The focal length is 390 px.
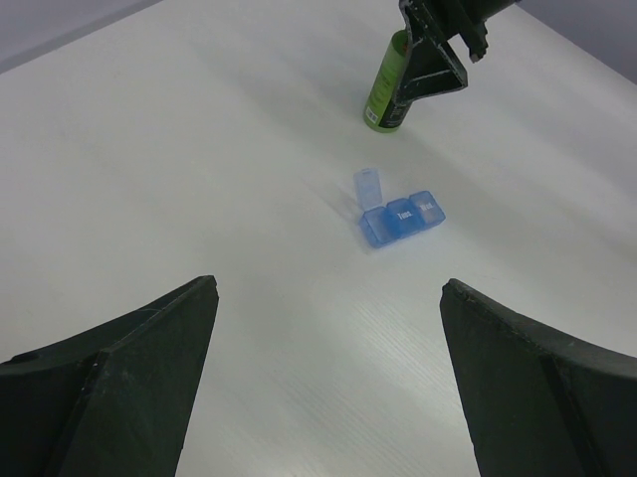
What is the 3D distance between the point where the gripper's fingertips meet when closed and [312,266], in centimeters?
23.3

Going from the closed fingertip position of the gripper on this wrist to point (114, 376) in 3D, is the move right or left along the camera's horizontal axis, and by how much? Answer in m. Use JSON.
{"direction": "left", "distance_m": 0.044}

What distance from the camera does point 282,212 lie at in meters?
0.403

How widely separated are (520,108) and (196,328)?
560 mm

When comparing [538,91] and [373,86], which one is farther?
[538,91]

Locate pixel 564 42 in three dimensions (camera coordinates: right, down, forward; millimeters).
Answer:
(396, -324, 631)

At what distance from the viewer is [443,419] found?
341 mm

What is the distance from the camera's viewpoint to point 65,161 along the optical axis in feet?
1.259

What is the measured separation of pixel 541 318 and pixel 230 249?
328 millimetres

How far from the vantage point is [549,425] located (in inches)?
2.98

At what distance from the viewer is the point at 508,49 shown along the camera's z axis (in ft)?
1.950

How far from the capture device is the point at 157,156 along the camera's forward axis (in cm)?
40.5

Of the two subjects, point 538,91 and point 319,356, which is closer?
point 319,356

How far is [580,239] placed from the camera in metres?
0.458

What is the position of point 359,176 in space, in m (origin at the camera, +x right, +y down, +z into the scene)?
(0.036, -0.063, 0.391)

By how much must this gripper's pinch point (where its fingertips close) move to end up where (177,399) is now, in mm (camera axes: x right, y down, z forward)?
(-44, 28, -36)

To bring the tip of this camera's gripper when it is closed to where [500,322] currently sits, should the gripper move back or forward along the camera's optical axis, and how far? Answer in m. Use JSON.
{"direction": "back", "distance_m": 0.049}

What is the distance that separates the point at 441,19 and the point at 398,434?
0.365 m

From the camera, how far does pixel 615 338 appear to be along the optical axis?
409 mm

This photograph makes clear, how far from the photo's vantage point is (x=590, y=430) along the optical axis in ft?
0.211

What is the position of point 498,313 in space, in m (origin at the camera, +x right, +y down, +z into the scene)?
(0.048, 0.020, 0.106)

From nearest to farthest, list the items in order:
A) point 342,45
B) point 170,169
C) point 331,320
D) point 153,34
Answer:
1. point 331,320
2. point 170,169
3. point 153,34
4. point 342,45

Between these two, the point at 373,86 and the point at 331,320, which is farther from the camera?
the point at 373,86

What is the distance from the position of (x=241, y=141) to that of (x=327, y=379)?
0.266m

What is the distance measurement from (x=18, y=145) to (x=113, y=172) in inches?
3.80

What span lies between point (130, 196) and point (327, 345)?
0.239 metres

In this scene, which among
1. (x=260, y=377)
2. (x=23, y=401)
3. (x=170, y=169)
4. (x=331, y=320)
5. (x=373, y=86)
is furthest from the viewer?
(x=373, y=86)
